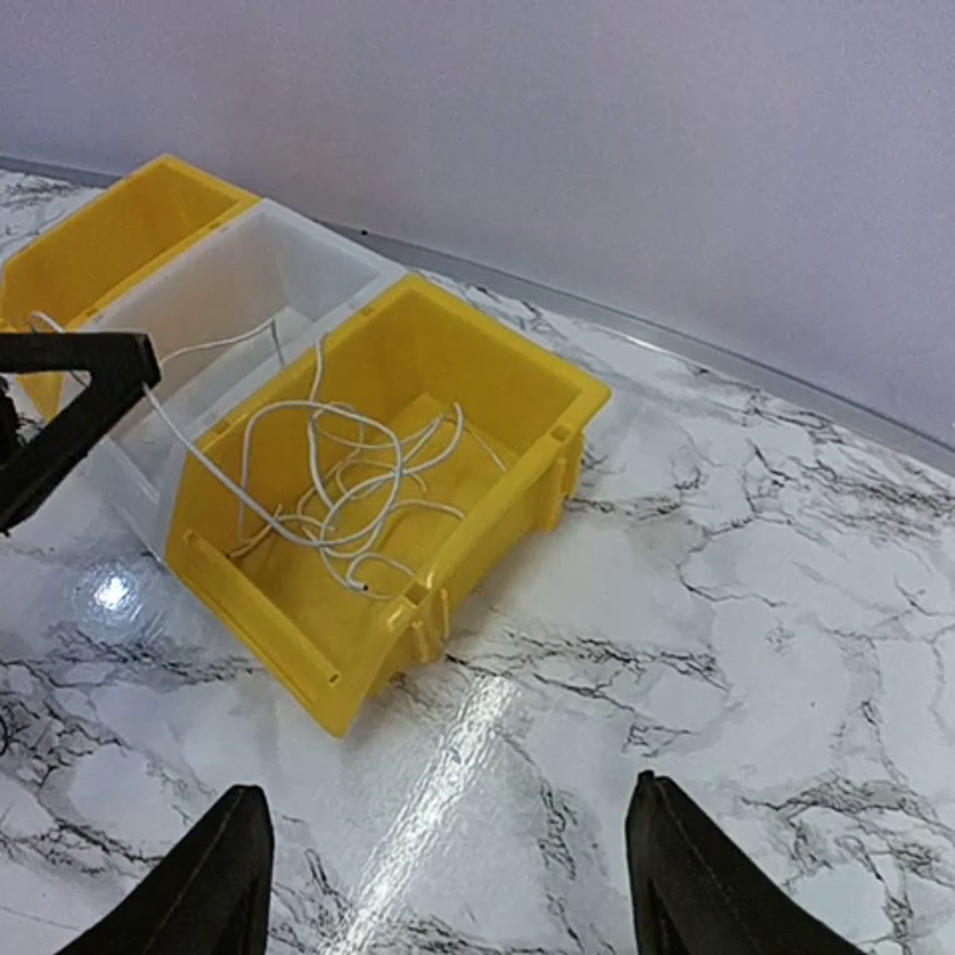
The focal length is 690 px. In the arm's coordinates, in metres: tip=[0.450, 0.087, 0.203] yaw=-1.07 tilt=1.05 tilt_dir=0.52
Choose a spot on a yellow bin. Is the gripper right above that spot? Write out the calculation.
Yellow bin: pixel (418, 353)
Going straight down, the gripper lands at: (465, 861)
Offset right in the picture ~ -0.019 m
Offset up in the picture ~ 0.243 m
Picture right, in the arm's axes = (cos(yaw), sin(yaw)) = (cos(-1.07), sin(-1.07)) = (0.480, -0.877)
Picture up, in the arm's axes = (-sin(yaw), cos(yaw)) = (0.877, 0.480)
Move = offset right * picture right + offset up * picture up = -0.019 * (0.480, -0.877) + 0.243 * (0.877, 0.480) = (0.204, 0.133) m
New position = tip + move = (0.450, 0.087) + (0.204, 0.133) = (0.654, 0.220) m
Length of the move = sqrt(0.204**2 + 0.133**2) = 0.244 m
Lined up (within 0.02 m)? 0.244 >= 0.02, so no
